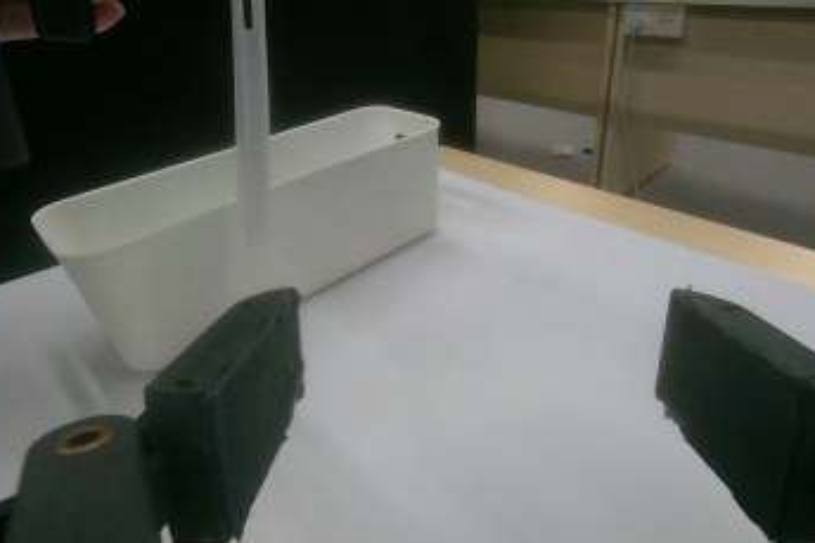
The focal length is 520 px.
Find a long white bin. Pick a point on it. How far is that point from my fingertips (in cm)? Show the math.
Where the fingertips would meet: at (475, 314), depth ≈ 11.2 cm
Long white bin: at (157, 257), depth ≈ 29.2 cm
Ahead = object depth - fingertip depth = 29.2 - 11.2 = 18.0 cm
Right of the fingertips ≈ -16.7 cm
Down from the fingertips ≈ -2.2 cm
Distance = sqrt(ahead^2 + right^2 + down^2) = sqrt(18.0^2 + (-16.7)^2 + (-2.2)^2) = 24.7 cm
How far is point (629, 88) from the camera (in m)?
1.685
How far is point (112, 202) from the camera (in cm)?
34.2
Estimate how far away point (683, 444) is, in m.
0.261
